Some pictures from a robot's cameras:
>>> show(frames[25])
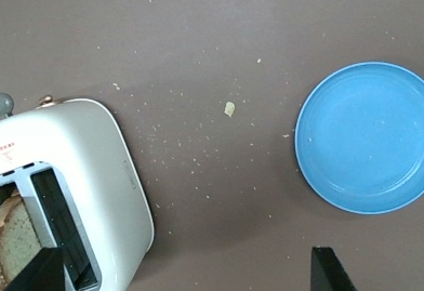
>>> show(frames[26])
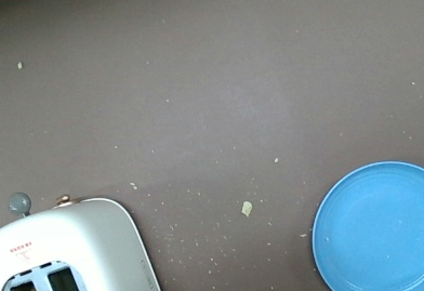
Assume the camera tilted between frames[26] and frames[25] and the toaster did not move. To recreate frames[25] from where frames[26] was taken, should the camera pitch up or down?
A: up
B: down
B
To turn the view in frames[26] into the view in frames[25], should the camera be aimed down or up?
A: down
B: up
A
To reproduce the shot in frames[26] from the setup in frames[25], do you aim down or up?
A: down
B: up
B
